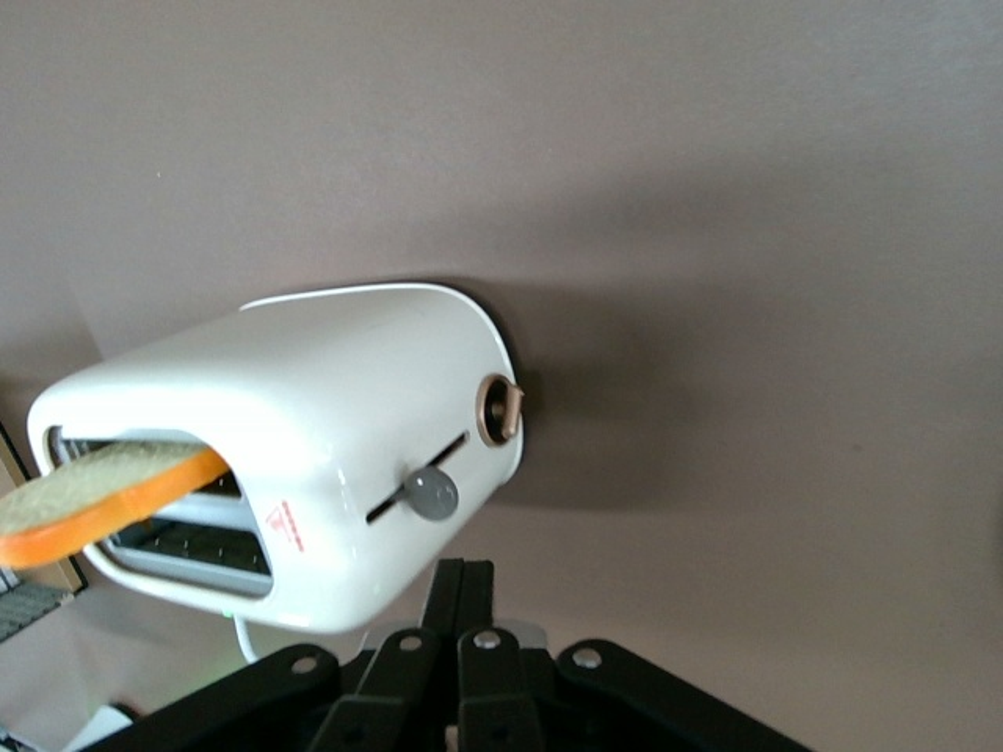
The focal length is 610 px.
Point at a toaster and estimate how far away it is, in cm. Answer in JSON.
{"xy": [356, 408], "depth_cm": 24.4}
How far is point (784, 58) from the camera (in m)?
0.245
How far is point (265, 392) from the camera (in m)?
0.233
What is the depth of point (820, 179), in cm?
25.6
